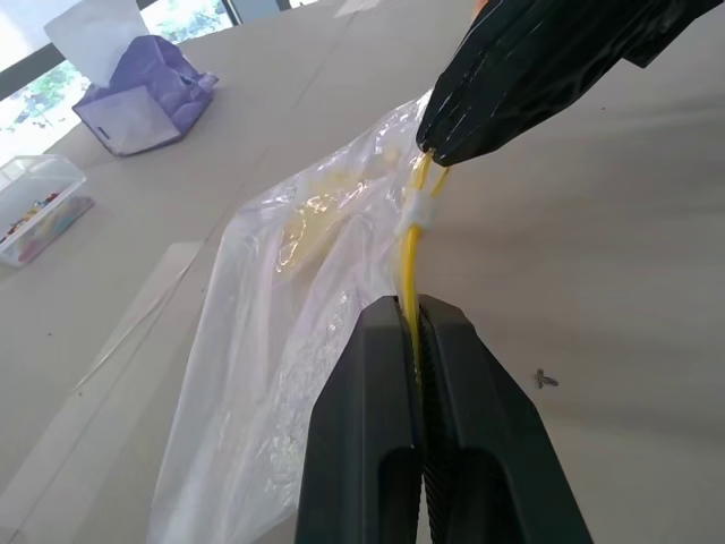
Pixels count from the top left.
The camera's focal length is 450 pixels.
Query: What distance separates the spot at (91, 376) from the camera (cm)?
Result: 24.3
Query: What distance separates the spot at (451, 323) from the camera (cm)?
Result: 7.8
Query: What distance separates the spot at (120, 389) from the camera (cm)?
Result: 22.8
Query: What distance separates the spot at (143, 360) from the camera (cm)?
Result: 23.7
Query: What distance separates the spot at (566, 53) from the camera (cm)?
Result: 10.2
